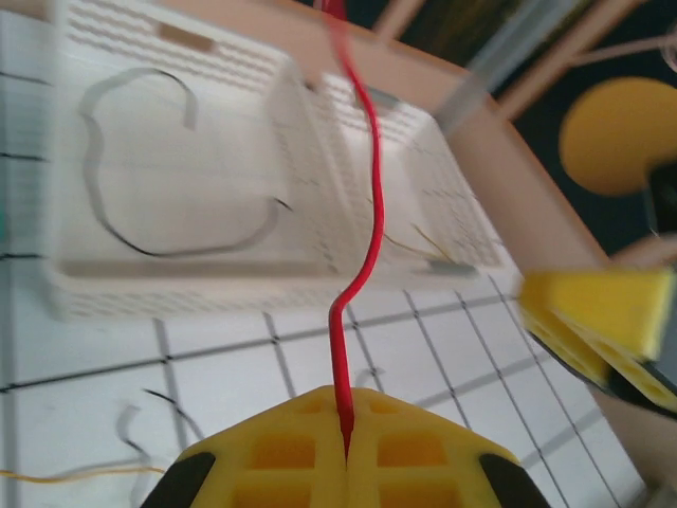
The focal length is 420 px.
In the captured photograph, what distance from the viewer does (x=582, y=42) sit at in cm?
67.9

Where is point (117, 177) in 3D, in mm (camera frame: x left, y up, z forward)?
(207, 75, 393)

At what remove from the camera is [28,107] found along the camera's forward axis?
384 millimetres

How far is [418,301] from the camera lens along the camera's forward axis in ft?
1.747

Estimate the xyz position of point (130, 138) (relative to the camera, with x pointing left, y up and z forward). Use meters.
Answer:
(0.211, 0.121, 0.426)

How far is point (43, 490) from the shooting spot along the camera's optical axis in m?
0.253

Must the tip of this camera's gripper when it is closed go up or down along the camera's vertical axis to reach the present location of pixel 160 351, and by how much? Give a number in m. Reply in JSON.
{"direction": "down", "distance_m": 0.042}

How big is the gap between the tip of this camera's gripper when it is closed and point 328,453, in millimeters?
29

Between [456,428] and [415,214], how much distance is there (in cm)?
57.5

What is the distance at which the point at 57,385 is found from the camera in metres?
0.284

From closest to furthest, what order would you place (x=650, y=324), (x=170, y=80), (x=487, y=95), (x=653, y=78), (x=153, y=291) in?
(x=650, y=324)
(x=153, y=291)
(x=170, y=80)
(x=653, y=78)
(x=487, y=95)

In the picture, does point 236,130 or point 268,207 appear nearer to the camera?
point 268,207

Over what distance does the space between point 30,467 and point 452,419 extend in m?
0.378

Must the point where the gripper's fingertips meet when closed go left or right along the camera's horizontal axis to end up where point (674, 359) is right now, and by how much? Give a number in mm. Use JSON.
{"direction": "right", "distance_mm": 115}

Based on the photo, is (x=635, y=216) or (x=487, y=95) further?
(x=487, y=95)

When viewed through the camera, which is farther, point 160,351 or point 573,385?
point 573,385

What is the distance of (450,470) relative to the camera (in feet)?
0.199

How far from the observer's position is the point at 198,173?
1.475ft

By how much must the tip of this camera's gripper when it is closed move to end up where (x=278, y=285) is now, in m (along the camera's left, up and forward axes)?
(0.046, 0.012, 0.232)

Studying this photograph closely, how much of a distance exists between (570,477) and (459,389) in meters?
0.185

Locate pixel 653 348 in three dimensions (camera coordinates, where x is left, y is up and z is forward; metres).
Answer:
(-0.107, -0.031, 0.140)

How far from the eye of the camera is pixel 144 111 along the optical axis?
0.453m

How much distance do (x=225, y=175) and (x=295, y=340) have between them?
20.2 cm

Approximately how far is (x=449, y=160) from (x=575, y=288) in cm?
51.2

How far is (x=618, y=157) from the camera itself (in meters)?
0.649

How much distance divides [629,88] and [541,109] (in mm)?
134

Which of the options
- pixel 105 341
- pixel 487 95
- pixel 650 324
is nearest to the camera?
pixel 650 324
